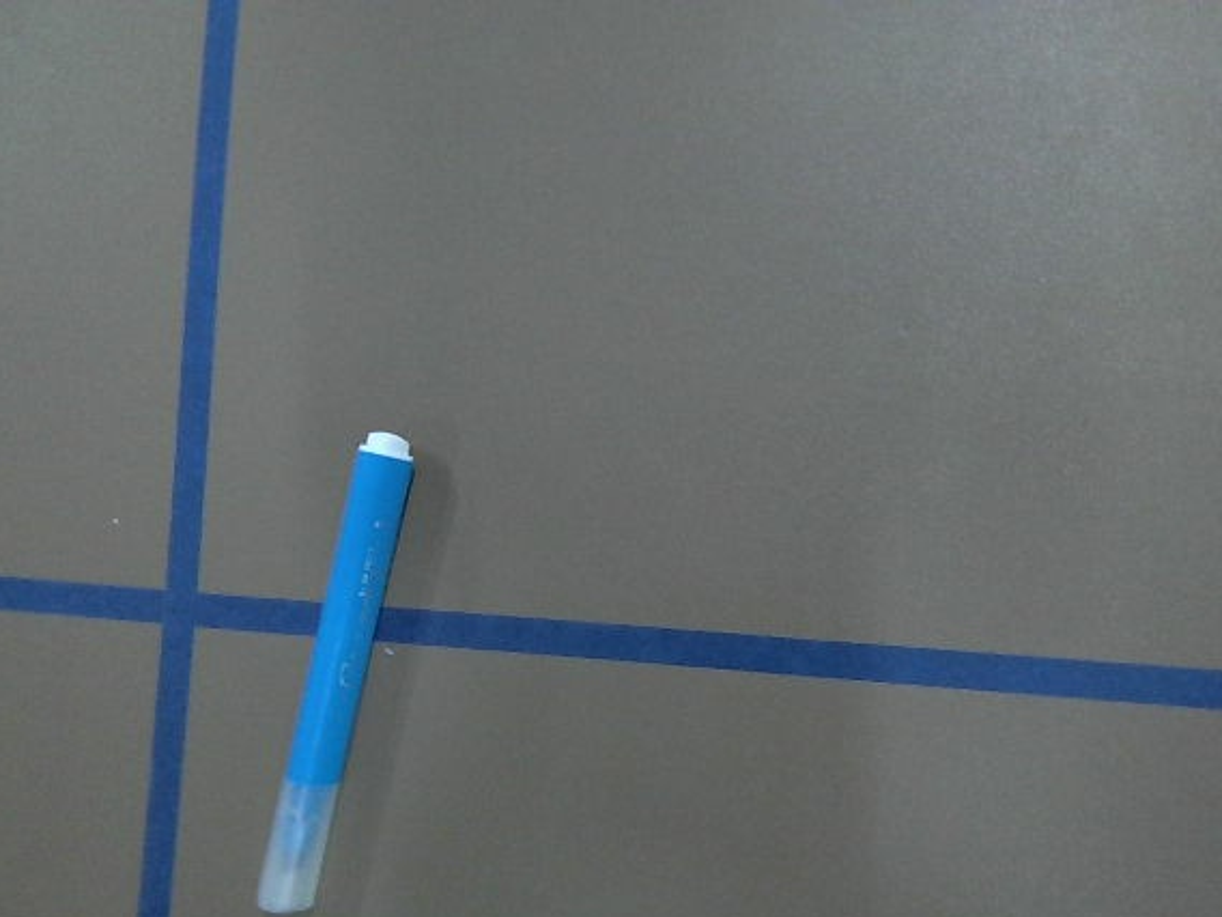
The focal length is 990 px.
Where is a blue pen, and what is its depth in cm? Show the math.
Position in the image: (381, 474)
Endpoints: (283, 910), (391, 436)
Size in pixels = sqrt((391 - 283)^2 + (910 - 436)^2) = 486 px
Real size ≈ 13.3 cm
Depth = focal length * real size / size in pixels = 990 * 13.3 / 486 = 27.1 cm
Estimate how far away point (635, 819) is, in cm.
27.0
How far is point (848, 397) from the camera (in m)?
0.269
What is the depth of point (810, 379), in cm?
27.0
